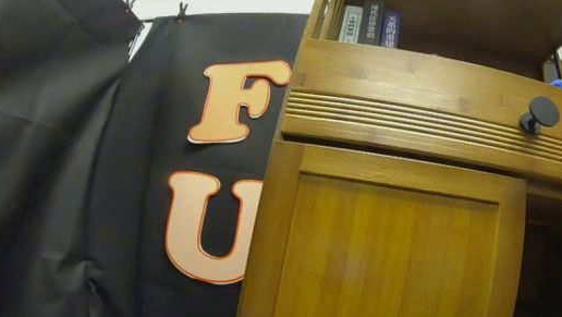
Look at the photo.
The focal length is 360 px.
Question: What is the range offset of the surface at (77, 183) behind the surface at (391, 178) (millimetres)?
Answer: 529 mm

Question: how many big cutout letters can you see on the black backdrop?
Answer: two

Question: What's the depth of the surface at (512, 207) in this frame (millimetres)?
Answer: 292 mm

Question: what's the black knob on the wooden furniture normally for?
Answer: pulling the drawer open

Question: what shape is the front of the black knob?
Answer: round

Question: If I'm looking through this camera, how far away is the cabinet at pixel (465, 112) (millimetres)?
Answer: 337 mm

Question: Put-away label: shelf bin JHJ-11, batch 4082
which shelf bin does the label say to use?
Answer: JHJ-11

